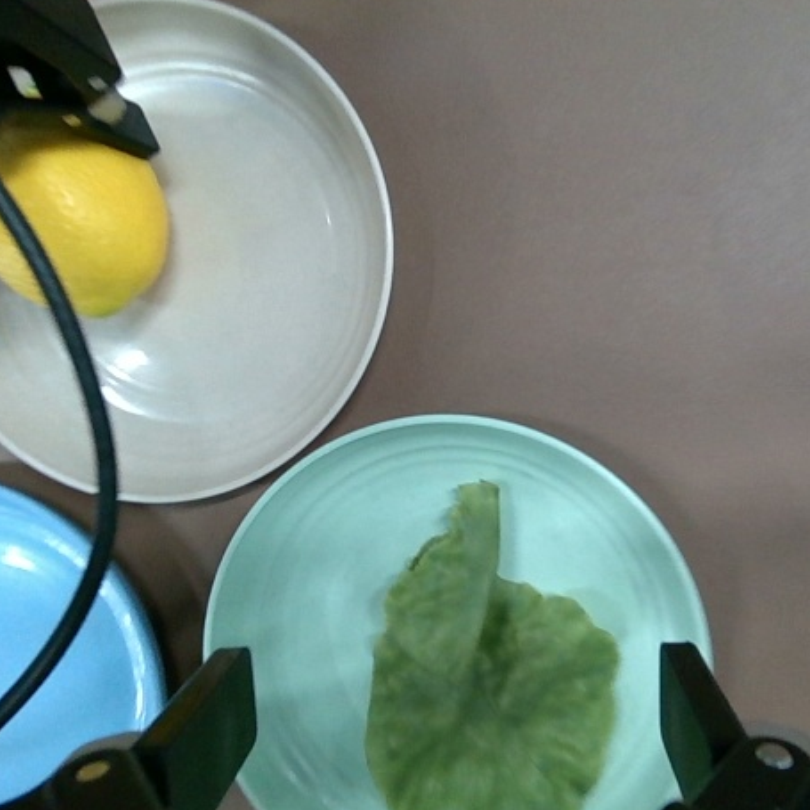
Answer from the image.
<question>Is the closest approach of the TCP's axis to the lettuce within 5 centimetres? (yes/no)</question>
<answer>no</answer>
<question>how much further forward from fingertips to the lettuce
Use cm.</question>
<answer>10.3 centimetres</answer>
